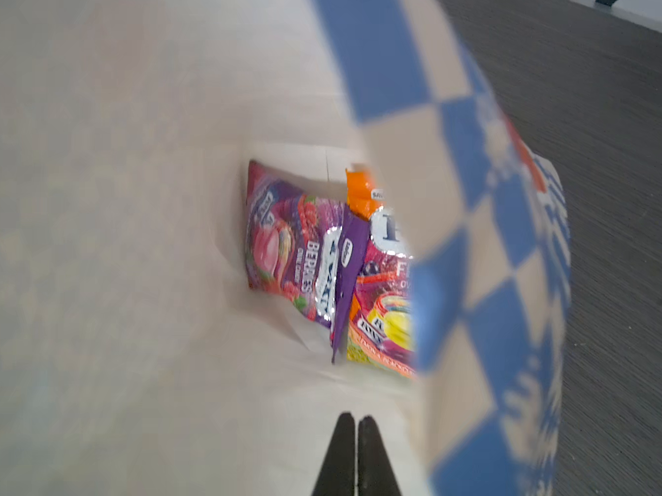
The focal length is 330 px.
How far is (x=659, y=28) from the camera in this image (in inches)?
13.39

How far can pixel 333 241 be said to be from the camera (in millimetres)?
250

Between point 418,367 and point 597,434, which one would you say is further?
point 597,434

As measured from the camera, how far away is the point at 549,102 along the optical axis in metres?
0.346

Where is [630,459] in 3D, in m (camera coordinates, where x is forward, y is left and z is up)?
(0.241, -0.234, -0.155)

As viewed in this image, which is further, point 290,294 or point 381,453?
point 290,294

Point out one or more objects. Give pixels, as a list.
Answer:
- paper bag [458, 201]

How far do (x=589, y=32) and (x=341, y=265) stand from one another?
39.3cm

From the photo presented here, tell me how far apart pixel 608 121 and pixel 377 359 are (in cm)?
33.1

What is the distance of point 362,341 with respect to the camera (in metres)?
0.248

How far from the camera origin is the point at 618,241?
0.285m

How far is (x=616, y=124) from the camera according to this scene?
0.314m

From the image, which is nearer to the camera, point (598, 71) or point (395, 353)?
point (395, 353)

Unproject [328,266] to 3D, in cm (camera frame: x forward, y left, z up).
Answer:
(25.4, 0.1, -1.4)

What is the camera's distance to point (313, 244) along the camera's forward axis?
10.24 inches

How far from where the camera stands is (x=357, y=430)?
3.36 inches

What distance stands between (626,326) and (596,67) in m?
0.263
